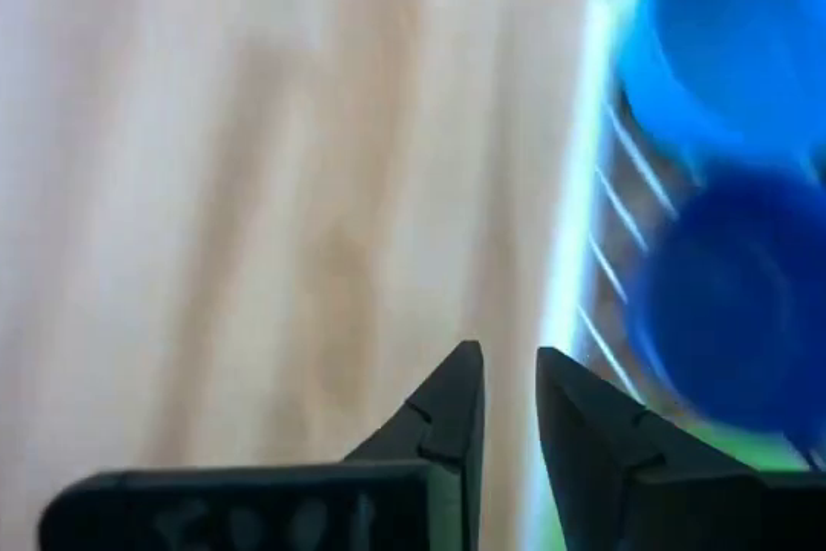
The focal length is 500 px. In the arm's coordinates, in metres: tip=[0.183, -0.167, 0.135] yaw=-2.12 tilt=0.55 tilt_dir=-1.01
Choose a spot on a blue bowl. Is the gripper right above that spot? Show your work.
Blue bowl: pixel (760, 319)
Going straight down, the gripper lands at: (420, 357)
Offset right in the picture ≈ 0.167 m
Offset up in the picture ≈ 0.019 m
Picture right, in the arm's axes = (cos(yaw), sin(yaw)) = (cos(-2.12), sin(-2.12)) = (-0.522, -0.853)
Picture up, in the arm's axes = (-sin(yaw), cos(yaw)) = (0.853, -0.522)
Move = offset right × picture right + offset up × picture up = 0.167 × (-0.522, -0.853) + 0.019 × (0.853, -0.522) = (-0.071, -0.152) m
Goal = tip + move = (0.183, -0.167) + (-0.071, -0.152) = (0.112, -0.319) m
Length of the move = √((-0.071)² + (-0.152)²) = 0.168 m
Lined up (within 0.02 m)? 0.168 ≥ 0.02, so no
